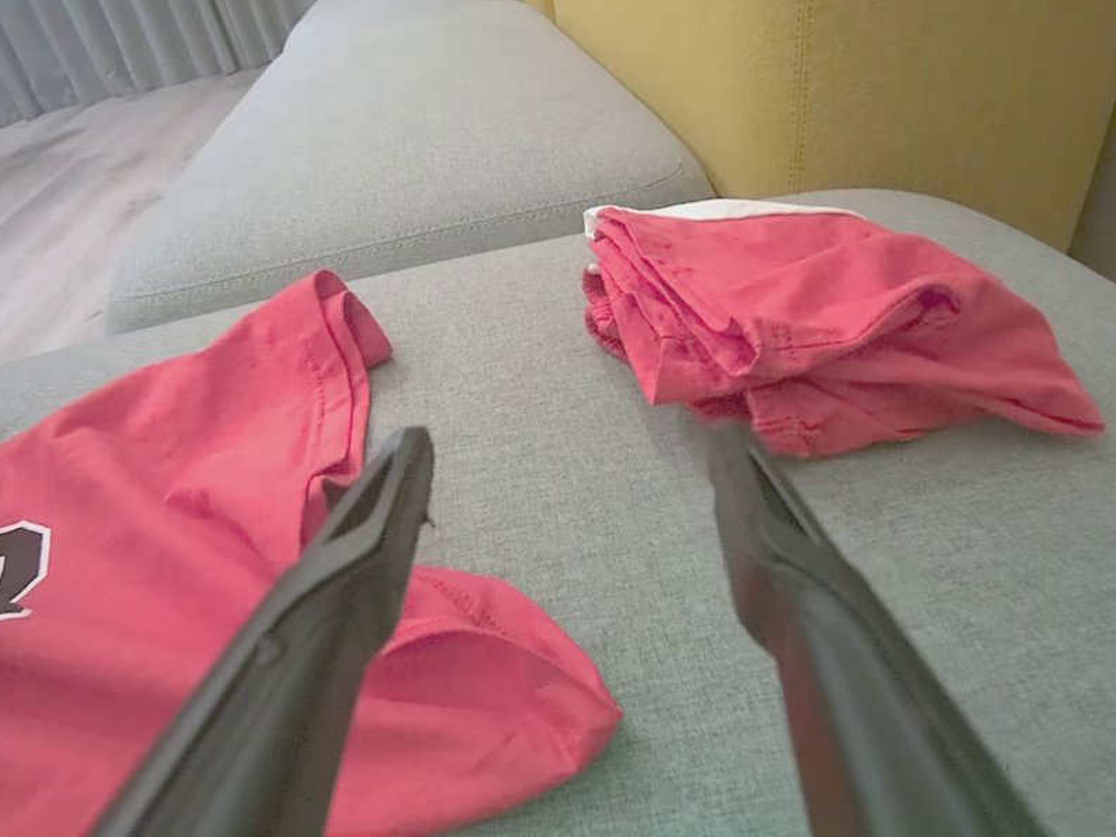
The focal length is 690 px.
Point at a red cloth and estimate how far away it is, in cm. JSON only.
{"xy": [804, 323], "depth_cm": 22.3}
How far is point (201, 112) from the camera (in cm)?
264.9
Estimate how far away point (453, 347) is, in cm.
32.7
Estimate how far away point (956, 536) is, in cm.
21.3
